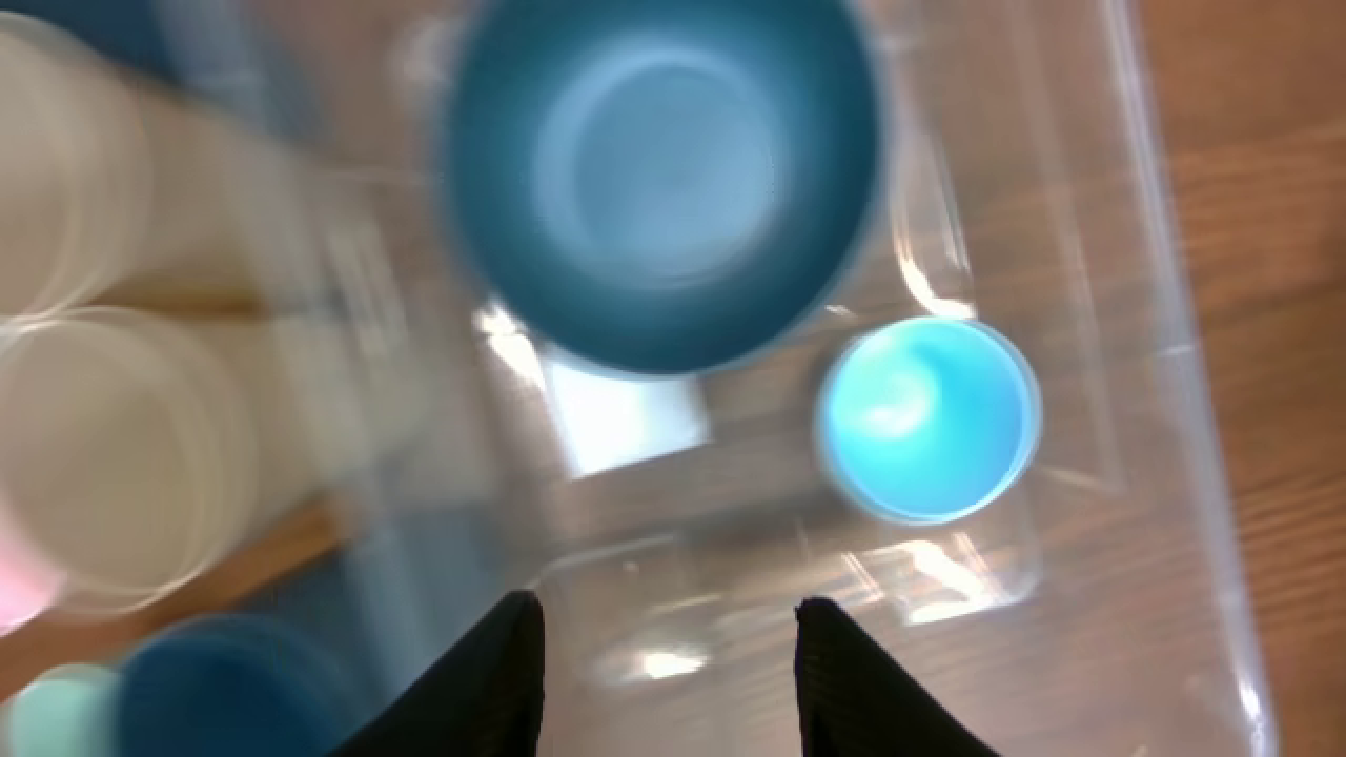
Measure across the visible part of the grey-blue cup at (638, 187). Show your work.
Real size ≈ 16.4 cm
Endpoints: (442, 187), (878, 187)
Size in pixels = 878 − 442 = 436 px
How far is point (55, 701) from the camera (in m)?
0.326
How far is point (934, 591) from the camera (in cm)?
35.1
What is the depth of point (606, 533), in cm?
36.3
